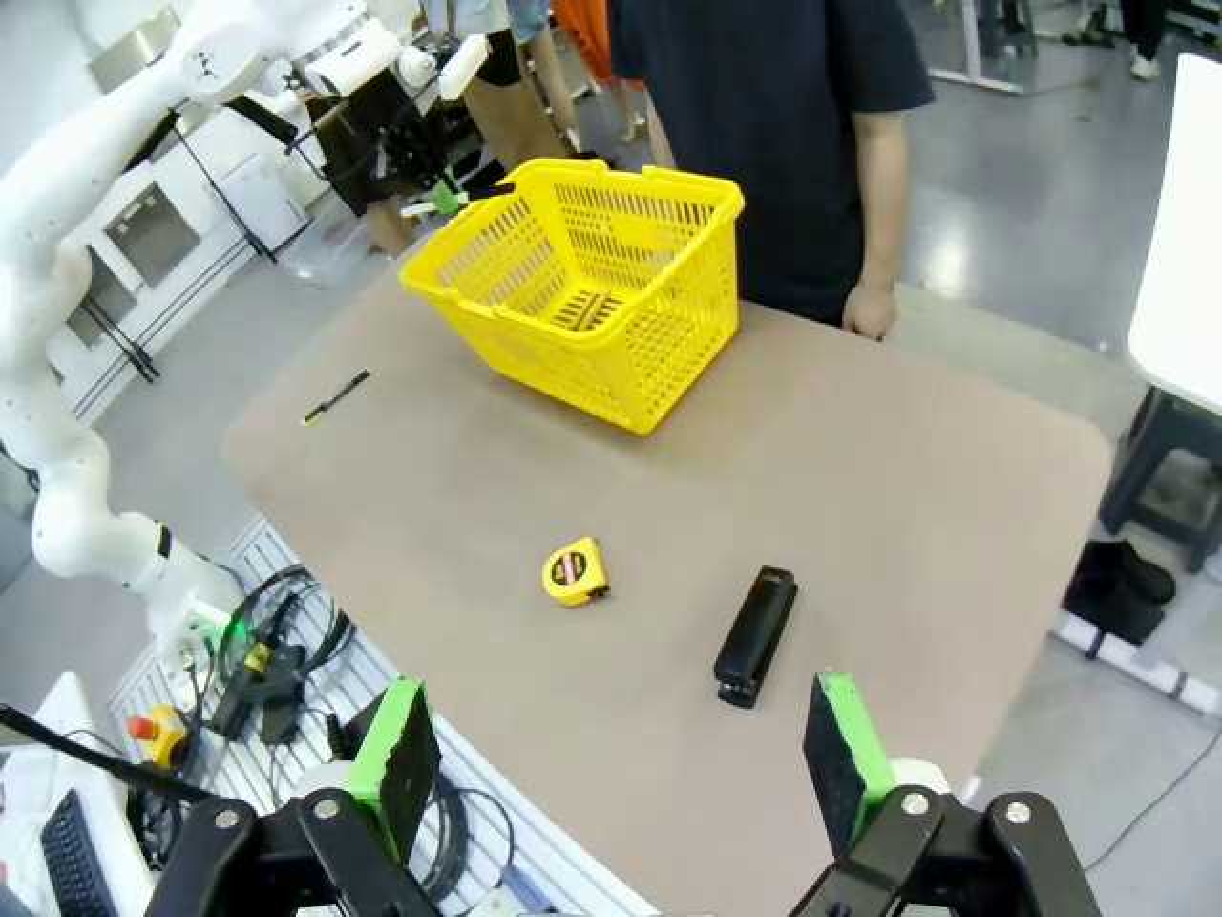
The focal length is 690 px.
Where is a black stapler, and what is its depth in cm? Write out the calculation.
Location: (745, 660)
Opposite edges: (727, 702), (778, 570)
Apparent span = √((778 - 727)² + (702 - 570)²) = 142 px
Actual span ≈ 11.9 cm
Distance = focal length · actual span / apparent span = 690 · 11.9 / 142 = 57.8 cm
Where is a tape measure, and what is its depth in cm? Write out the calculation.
Location: (575, 577)
Opposite edges: (543, 584), (603, 564)
Apparent span = √((603 - 543)² + (584 - 564)²) = 63 px
Actual span ≈ 6.1 cm
Distance = focal length · actual span / apparent span = 690 · 6.1 / 63 = 66.8 cm
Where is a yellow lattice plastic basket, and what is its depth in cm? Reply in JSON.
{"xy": [587, 281], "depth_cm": 94.5}
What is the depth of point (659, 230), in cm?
78.5
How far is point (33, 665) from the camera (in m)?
2.378
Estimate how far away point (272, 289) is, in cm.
348.2
